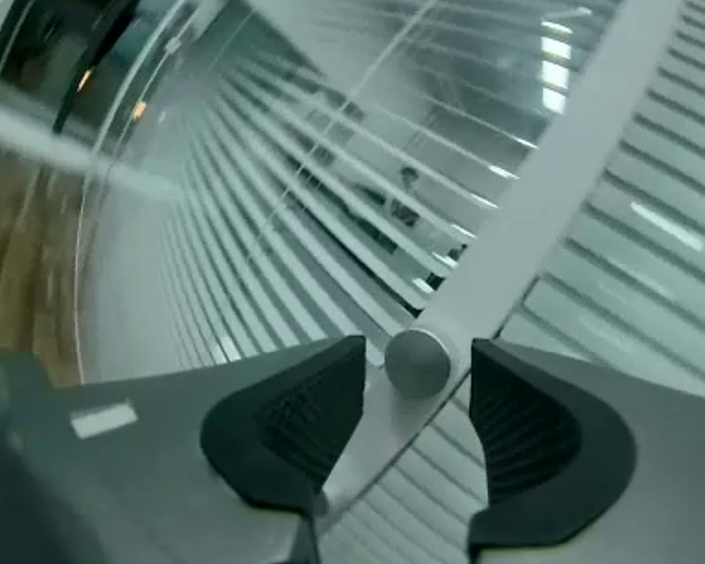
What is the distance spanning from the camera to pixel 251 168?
0.959ft

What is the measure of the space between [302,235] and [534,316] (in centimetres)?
18.4

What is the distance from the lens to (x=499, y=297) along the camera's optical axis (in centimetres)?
11.2

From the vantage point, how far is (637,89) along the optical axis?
0.213 ft

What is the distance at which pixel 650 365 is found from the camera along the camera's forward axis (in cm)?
9.0

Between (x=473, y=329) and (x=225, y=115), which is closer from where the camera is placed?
(x=473, y=329)

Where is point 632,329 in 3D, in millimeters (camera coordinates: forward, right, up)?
(97, 133, -33)

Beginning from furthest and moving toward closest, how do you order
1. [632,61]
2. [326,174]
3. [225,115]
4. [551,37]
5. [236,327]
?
[225,115] > [236,327] > [326,174] > [551,37] > [632,61]

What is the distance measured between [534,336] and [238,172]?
1.077 feet

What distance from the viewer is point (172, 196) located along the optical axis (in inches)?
16.67

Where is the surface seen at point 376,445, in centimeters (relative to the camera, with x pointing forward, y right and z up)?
(15.2, 1.0, -9.1)

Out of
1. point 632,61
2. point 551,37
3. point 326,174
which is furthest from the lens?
point 326,174

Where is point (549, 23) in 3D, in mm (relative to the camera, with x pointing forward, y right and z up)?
(110, 134, 183)

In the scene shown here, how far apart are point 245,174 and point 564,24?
0.335m

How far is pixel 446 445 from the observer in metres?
0.157

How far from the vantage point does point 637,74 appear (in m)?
0.063

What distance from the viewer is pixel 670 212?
79 millimetres

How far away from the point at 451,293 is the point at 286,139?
0.237m

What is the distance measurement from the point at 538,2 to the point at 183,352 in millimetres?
524

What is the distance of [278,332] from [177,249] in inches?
9.54

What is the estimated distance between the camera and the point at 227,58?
398 mm

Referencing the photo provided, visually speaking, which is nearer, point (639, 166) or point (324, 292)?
point (639, 166)

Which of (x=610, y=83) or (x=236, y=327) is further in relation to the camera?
(x=236, y=327)
